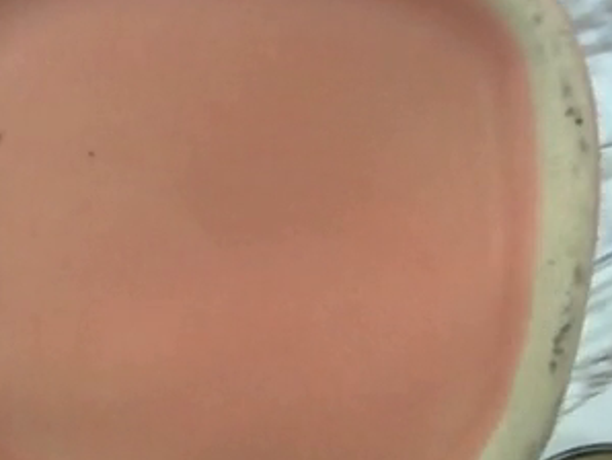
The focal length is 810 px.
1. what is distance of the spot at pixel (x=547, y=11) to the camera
7.1 cm
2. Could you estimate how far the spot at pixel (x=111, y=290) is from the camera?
7.6 cm
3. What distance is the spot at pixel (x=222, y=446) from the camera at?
7.6 cm
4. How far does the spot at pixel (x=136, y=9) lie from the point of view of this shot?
7.4 cm
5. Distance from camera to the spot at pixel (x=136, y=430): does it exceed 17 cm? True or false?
false
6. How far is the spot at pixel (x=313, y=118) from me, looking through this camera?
7.5 cm
